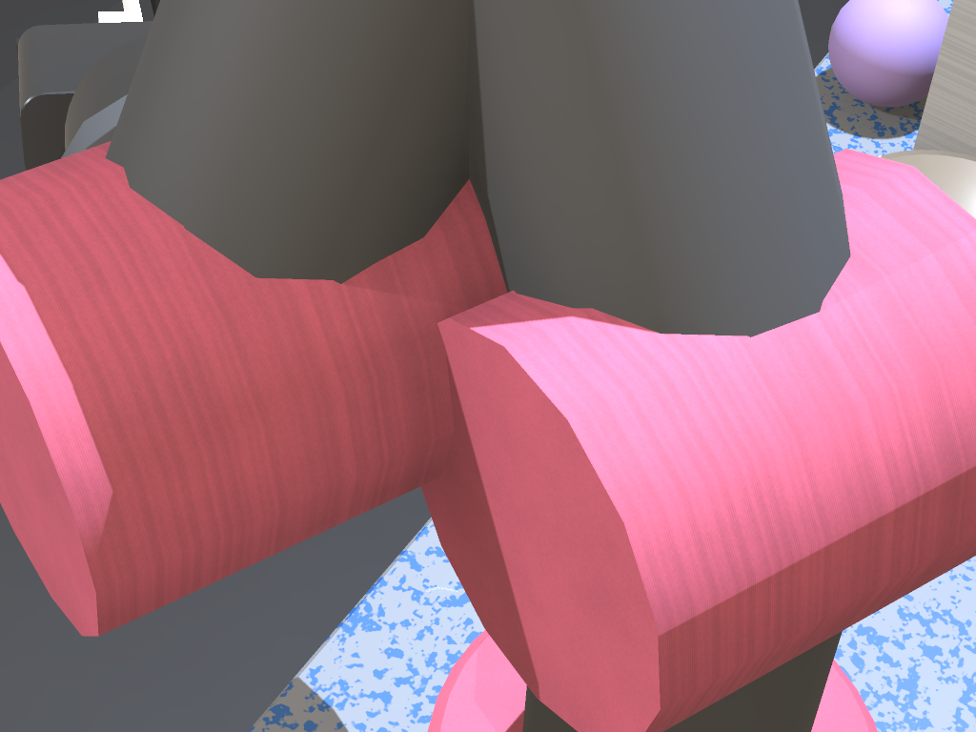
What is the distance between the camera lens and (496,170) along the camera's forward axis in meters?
0.385

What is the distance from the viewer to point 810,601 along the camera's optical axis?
0.387 metres

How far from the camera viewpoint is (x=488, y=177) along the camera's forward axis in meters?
0.388

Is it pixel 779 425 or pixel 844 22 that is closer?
pixel 779 425

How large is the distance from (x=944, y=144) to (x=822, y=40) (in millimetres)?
1353

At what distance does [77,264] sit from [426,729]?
253 millimetres

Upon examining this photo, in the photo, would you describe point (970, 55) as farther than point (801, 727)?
Yes

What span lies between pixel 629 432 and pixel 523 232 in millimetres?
53

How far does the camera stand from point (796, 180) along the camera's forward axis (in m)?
0.379

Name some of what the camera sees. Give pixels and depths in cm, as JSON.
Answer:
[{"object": "ball", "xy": [886, 49], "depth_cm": 76.5}]

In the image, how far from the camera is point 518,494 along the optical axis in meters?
0.397

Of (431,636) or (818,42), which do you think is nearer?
(431,636)

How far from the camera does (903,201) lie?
1.343 feet

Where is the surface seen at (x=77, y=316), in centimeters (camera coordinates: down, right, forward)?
(-1.0, -8.5, 36.9)

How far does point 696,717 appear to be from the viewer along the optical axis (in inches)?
17.46

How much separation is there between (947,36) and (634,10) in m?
0.399

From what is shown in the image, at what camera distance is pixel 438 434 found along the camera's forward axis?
41.3cm

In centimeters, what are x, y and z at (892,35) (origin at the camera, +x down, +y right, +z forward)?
(-14.1, 17.3, 76.3)
